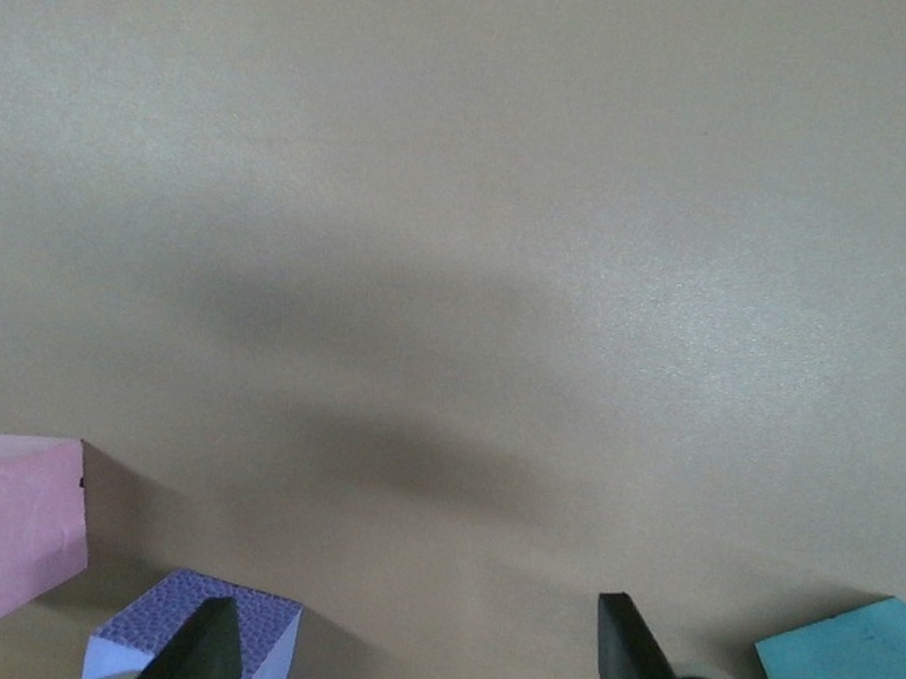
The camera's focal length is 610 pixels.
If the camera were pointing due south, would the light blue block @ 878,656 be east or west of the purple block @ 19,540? west
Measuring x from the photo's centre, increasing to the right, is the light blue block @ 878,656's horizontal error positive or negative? positive
